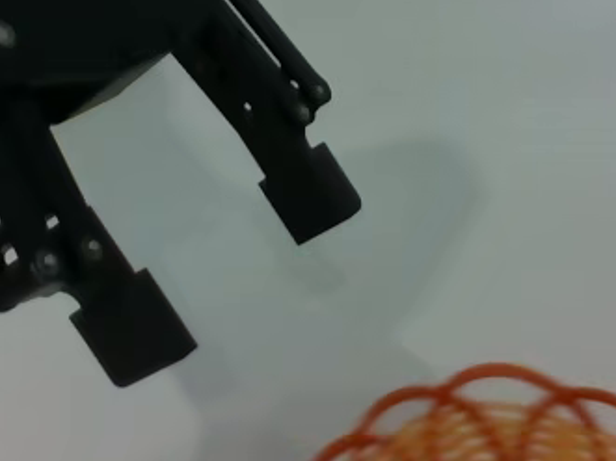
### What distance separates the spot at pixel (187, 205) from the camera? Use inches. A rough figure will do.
Roughly 18in.

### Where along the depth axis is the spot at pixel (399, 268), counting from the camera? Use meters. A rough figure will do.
About 0.43m.

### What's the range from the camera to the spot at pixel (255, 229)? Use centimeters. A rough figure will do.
I'd estimate 44cm.

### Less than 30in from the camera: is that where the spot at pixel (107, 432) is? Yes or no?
Yes.

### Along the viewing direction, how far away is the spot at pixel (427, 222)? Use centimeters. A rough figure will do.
Somewhere near 45cm.

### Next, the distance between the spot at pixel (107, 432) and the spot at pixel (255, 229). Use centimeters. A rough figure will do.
About 11cm.

